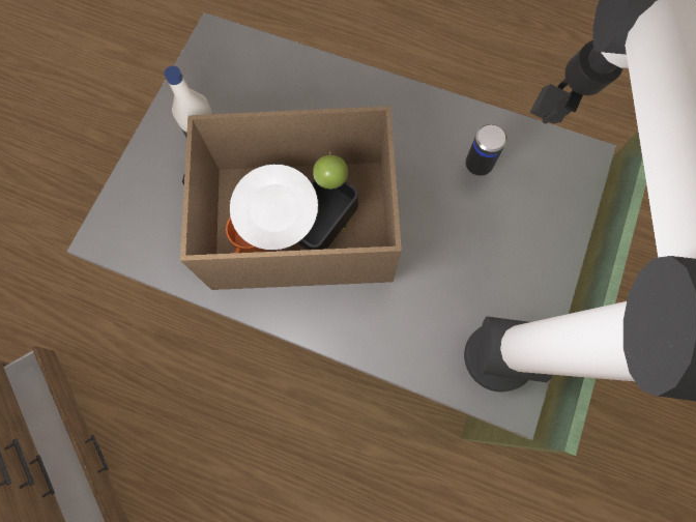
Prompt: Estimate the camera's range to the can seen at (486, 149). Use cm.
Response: 113.0 centimetres

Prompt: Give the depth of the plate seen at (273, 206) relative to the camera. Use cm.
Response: 110.4 centimetres

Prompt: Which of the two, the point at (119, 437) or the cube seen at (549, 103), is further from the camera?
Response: the point at (119, 437)

